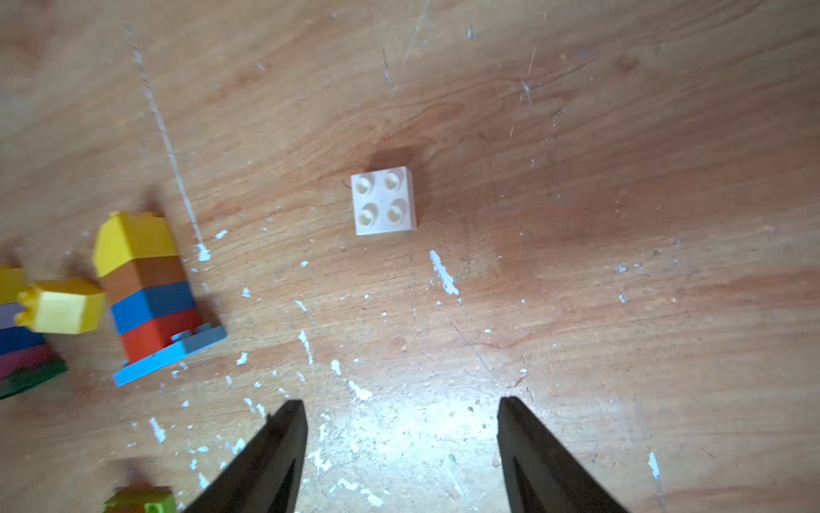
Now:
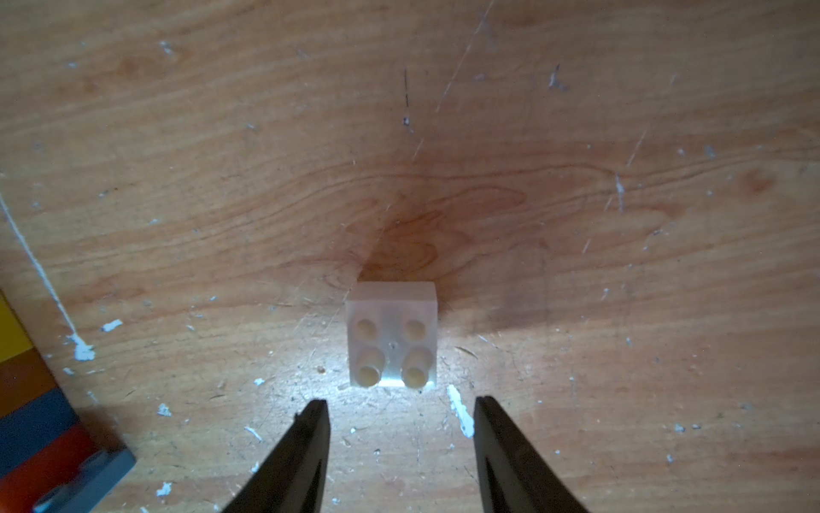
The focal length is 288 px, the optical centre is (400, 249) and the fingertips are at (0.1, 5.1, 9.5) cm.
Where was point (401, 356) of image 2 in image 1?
[386, 208]
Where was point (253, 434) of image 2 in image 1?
[300, 307]
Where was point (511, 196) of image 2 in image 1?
[454, 107]
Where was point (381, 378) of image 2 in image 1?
[374, 223]
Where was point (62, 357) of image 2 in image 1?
[192, 260]
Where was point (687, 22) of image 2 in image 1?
out of view
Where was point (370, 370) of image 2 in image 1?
[367, 218]
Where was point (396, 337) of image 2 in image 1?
[383, 194]
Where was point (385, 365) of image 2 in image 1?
[377, 216]
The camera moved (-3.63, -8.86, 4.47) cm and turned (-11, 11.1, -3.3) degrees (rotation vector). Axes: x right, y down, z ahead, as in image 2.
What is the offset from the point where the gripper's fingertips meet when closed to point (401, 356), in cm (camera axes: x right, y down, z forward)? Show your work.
Same point in image 1: (386, 208)
Lens distortion: small
Corrected for the turn = (386, 208) rotated by (11, -11.1, 3.3) degrees = (331, 145)
Disparity in y = 145 - 356 = -211 px
Pixels from centre = 145 - 249 = -104 px
Depth = (focal length * move down - pixels from centre * move ahead) / disparity = (288 * (-8.86) - (-104) * 4.47) / (-211) = (-2551.68 - (-464.88)) / (-211) = -2086.8 / (-211) = 9.9 cm
Right of the camera ~ 0.0 cm
Down from the camera ~ 3.4 cm
Offset = (right, down, depth) - fingertips = (0.0, 3.4, 9.9) - (0.1, 5.1, 9.5) = (-0.1, -1.7, 0.4) cm
Would closing now pinch that exact spot? maybe
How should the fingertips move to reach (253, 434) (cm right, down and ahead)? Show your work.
Same point in image 1: (300, 307)
Lens distortion: small
Corrected for the turn = (300, 307) rotated by (11, -11.1, 3.3) degrees = (233, 246)
Disparity in y = 246 - 434 = -188 px
Pixels from centre = 246 - 249 = -3 px
Depth = (focal length * move down - pixels from centre * move ahead) / disparity = (288 * (-8.86) - (-3) * 4.47) / (-188) = (-2551.68 - (-13.41)) / (-188) = -2538.27 / (-188) = 13.5 cm
Right of the camera ~ -6.9 cm
Down from the camera ~ 8.1 cm
Offset = (right, down, depth) - fingertips = (-6.9, 8.1, 13.5) - (0.1, 5.1, 9.5) = (-7.0, 3.0, 4.0) cm
Would closing now pinch that exact spot? no
